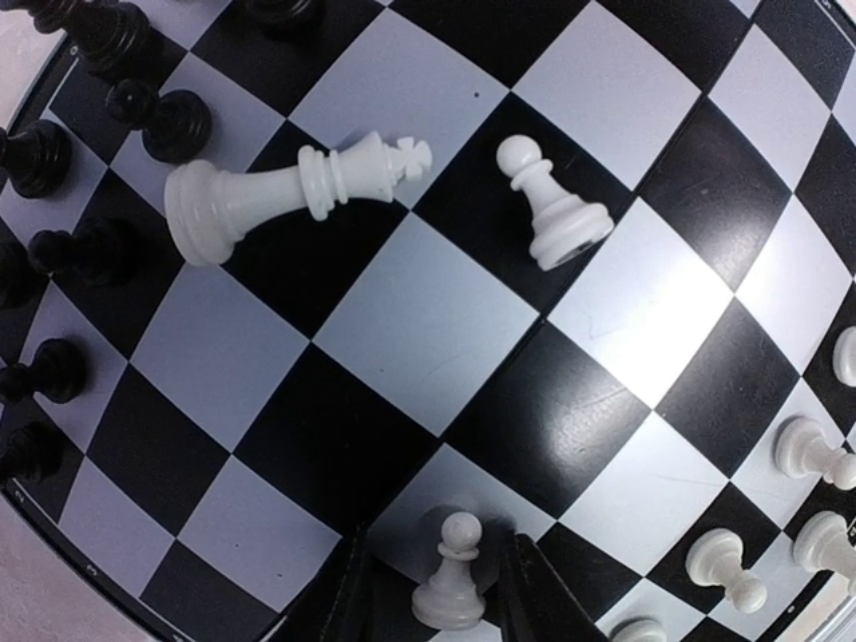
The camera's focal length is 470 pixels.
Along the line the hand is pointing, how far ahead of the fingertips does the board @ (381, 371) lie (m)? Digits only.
0.015
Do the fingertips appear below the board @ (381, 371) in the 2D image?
yes
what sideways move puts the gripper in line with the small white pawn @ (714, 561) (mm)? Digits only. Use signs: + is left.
-66
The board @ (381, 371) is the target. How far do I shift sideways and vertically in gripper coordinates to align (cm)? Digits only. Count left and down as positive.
1.0, -3.9
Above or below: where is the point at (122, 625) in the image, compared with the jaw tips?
below
